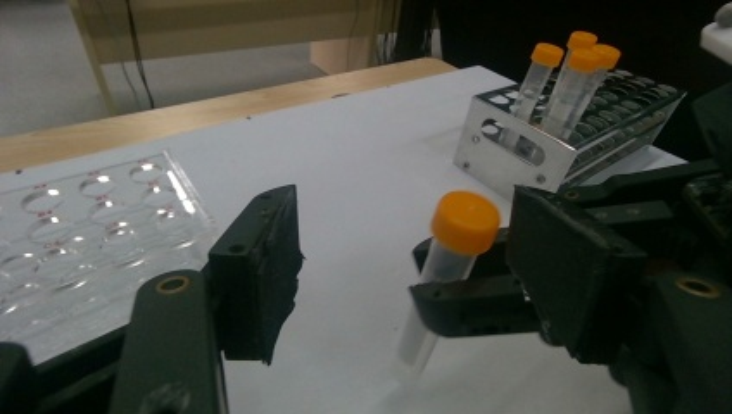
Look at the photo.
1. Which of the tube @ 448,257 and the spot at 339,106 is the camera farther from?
The spot at 339,106
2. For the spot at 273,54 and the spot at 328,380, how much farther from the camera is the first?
Roughly 215.9 cm
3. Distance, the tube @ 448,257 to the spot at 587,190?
Roughly 6.7 cm
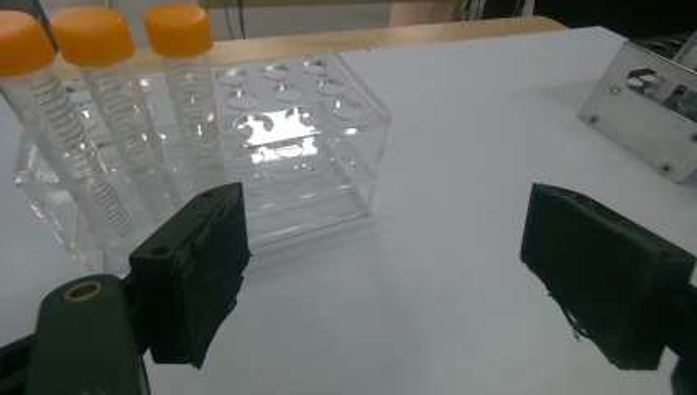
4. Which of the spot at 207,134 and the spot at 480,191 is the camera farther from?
The spot at 480,191
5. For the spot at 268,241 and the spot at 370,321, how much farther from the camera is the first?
Roughly 2.8 cm
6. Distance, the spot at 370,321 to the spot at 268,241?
Roughly 7.4 cm
